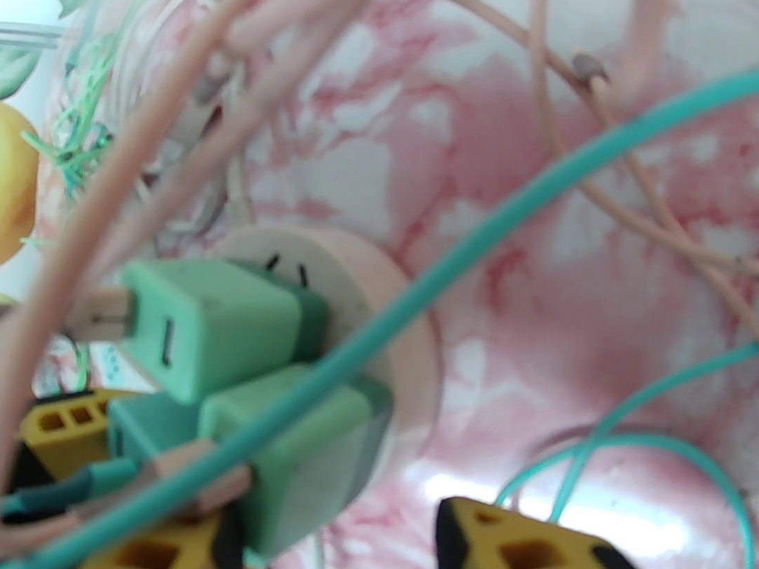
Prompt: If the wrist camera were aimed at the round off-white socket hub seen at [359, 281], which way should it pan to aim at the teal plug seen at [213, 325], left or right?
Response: left

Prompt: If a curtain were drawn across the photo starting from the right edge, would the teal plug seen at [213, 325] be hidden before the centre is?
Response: no

